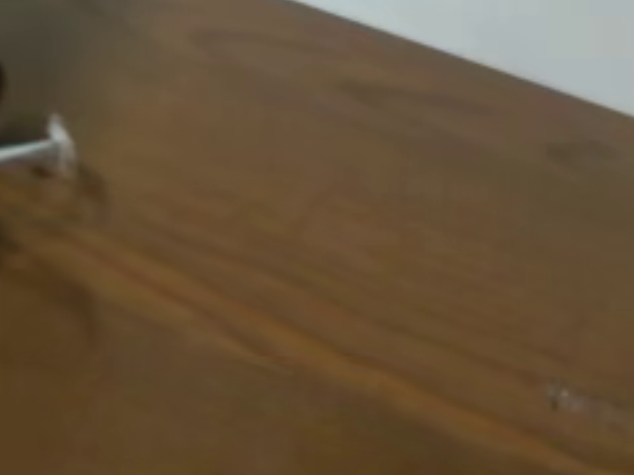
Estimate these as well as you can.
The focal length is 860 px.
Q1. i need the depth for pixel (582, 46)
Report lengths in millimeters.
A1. 610 millimeters

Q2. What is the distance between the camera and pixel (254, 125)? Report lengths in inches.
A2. 19.5 inches

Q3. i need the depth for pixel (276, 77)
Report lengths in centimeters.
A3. 54.9 centimeters

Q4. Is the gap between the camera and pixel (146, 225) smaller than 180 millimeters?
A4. Nope

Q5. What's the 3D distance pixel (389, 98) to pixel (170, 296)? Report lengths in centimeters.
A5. 24.9 centimeters

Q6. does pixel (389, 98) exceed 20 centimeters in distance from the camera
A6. Yep

